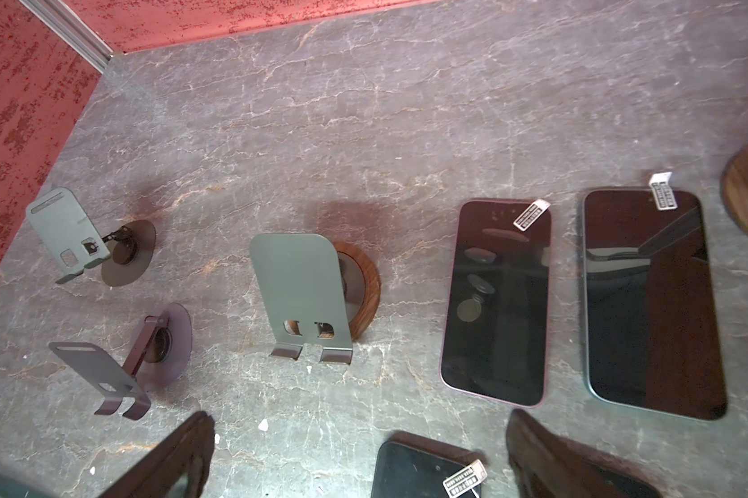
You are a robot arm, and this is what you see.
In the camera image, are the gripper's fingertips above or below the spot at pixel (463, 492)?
The gripper's fingertips appear above the spot at pixel (463, 492) in the camera image.
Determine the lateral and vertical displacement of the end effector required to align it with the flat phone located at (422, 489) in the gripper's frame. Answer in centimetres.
Go 4.9 centimetres to the right and 14.1 centimetres down.
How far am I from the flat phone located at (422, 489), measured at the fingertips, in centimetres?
Looks like 16.0 centimetres.
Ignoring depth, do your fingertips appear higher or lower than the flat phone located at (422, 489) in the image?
In the image, the fingertips appear higher than the flat phone located at (422, 489).
